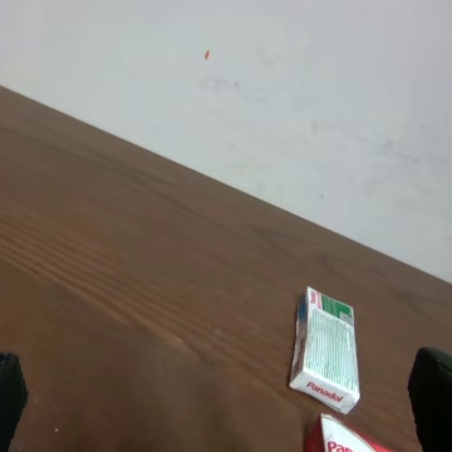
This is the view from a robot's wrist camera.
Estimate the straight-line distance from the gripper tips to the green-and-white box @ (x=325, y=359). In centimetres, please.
26.1
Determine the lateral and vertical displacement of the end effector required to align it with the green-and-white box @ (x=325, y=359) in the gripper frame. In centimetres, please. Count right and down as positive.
9.5, 16.7
